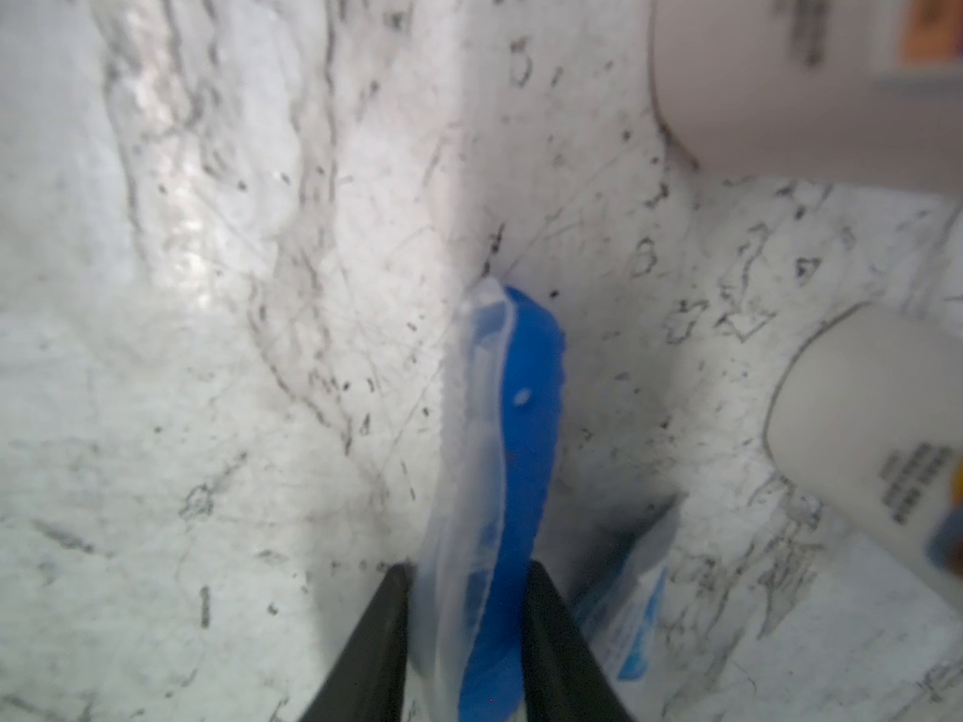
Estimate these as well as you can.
Gripper needs to go left or right to reach the white bottle at pixel (927,433)?
=> right
How far into the scene is the white bottle at pixel (927,433), counting from the camera?
=> 7.1 cm
